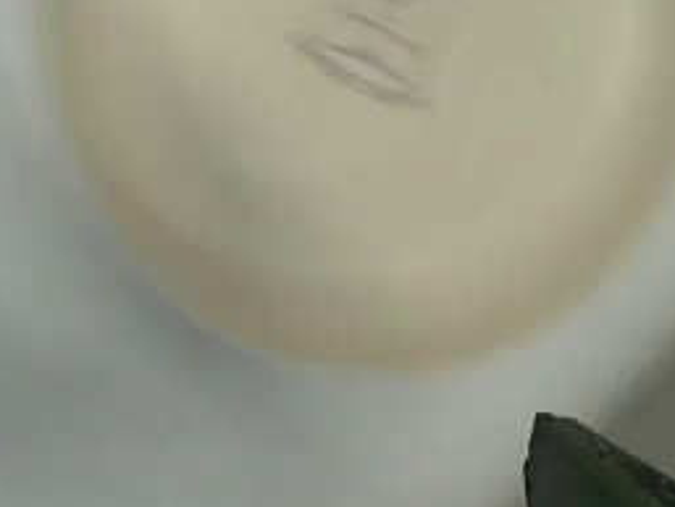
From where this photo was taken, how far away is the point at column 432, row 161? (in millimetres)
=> Approximately 321 millimetres.
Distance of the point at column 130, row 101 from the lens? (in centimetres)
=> About 28.2 centimetres from the camera.
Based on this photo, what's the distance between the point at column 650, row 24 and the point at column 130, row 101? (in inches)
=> Looks like 6.8 inches.
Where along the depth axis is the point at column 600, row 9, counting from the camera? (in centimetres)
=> It's about 33.6 centimetres away.
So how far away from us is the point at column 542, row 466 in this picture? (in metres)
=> 0.139 metres, roughly.
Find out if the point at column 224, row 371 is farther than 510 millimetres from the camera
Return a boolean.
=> False
